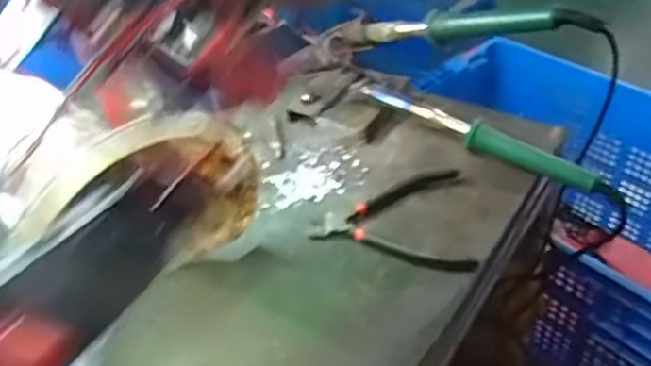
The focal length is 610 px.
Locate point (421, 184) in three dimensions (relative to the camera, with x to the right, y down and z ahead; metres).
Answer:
(0.093, 0.001, 0.594)

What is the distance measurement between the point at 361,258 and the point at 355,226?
3.8cm

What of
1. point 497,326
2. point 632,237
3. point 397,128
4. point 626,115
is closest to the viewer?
point 397,128

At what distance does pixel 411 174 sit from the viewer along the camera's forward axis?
0.60 metres

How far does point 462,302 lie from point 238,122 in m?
0.35

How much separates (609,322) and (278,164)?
1.558 ft

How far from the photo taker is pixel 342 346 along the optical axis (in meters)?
0.47

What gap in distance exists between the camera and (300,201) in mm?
596

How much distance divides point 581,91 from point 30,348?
107.9 centimetres

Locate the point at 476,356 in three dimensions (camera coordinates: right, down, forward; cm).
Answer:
(20.1, 23.0, 81.4)

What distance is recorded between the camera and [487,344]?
2.657ft

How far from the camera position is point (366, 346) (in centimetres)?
46.7

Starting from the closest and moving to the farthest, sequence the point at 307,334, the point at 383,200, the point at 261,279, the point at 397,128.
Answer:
the point at 307,334, the point at 261,279, the point at 383,200, the point at 397,128

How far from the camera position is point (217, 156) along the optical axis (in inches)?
19.32

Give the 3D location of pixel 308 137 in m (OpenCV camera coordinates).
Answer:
(-0.019, -0.051, 0.688)

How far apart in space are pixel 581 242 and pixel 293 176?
0.73m

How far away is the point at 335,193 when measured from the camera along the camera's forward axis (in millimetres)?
602

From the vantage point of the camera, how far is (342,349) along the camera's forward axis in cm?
46.4

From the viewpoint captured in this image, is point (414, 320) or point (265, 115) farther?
point (265, 115)

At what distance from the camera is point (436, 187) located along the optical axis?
0.60 meters

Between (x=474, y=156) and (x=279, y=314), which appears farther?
(x=474, y=156)

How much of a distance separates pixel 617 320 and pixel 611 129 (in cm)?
43.9

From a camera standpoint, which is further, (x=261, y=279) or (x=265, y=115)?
(x=265, y=115)
